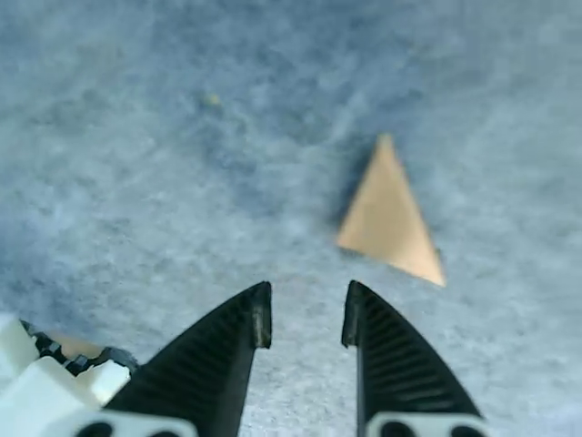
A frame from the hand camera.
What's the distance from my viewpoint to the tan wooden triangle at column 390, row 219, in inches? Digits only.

4.4

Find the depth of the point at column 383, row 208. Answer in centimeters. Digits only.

11.1

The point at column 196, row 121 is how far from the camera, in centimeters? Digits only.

11.9

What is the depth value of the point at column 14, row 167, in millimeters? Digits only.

141

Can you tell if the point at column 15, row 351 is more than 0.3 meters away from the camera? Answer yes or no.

No

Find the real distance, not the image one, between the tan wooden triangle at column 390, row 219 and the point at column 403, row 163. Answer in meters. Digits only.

0.016

